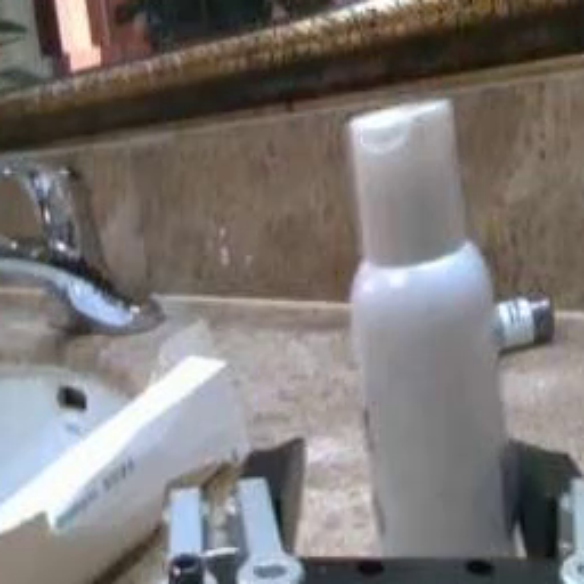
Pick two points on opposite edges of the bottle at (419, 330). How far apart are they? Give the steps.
Real size ≈ 3.9 cm
Opposite edges: (353, 336), (499, 325)
Size in pixels = √((499 - 353)² + (336 - 325)²) = 146 px
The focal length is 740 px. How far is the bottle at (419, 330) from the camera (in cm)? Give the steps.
Depth = focal length · real size / size in pixels = 740 · 3.9 / 146 = 19.8 cm
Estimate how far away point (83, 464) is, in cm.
31.8
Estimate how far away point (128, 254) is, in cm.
76.5
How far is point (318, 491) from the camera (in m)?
0.358
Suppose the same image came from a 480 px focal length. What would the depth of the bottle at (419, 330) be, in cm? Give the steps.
Depth = focal length · real size / size in pixels = 480 · 3.9 / 146 = 12.8 cm
